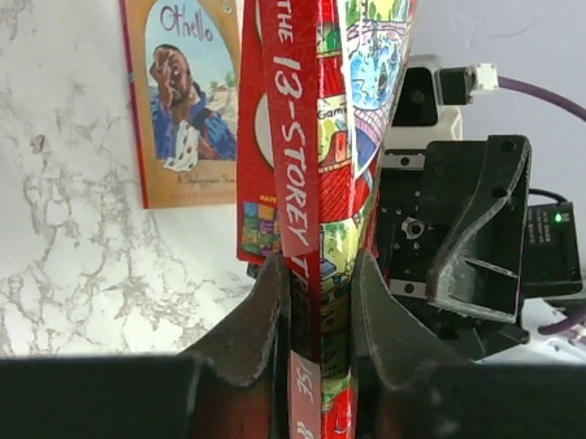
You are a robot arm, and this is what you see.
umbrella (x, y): not in the image
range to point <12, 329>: 28.6 cm
